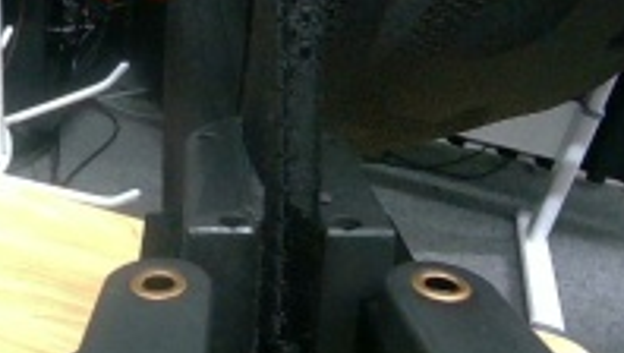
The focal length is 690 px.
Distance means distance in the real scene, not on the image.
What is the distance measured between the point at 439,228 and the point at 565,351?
1329mm

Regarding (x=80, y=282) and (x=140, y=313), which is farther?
(x=80, y=282)

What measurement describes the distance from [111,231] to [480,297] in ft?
1.684

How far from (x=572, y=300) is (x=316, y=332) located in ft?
5.830

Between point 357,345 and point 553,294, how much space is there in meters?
1.684

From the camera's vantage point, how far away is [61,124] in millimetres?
1925

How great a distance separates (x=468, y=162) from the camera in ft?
7.449

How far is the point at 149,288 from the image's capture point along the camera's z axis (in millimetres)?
73

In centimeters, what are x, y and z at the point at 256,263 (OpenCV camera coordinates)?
(-0.7, 1.0, 8.0)

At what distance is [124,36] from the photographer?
2.170 metres

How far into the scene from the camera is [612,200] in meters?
2.262

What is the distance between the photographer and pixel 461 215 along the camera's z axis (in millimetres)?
1969

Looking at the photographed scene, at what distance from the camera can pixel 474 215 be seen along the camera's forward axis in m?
1.984

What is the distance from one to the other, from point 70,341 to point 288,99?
1.369 feet

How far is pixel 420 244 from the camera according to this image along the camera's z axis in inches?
70.56

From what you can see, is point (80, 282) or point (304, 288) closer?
point (304, 288)

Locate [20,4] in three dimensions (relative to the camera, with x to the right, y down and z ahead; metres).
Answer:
(-0.719, -0.426, 1.587)

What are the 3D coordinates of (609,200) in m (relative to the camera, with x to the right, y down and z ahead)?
(0.880, 0.067, 2.256)

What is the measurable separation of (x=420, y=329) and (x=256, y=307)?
20 millimetres

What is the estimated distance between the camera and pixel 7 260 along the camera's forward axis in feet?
1.615
